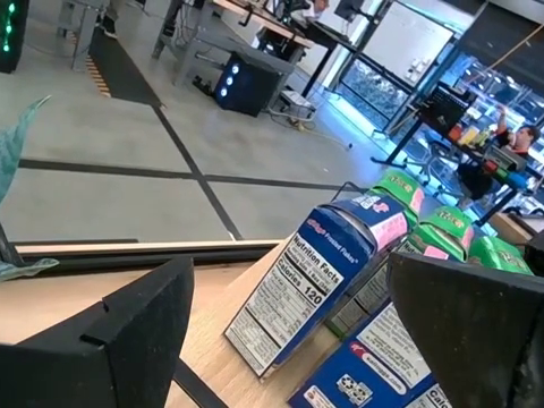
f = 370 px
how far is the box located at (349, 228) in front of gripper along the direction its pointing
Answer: About 3.2 inches.
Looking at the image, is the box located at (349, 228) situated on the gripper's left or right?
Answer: Right.
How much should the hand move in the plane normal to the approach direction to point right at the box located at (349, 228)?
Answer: Right by 1.5 inches and down by 0.9 inches.
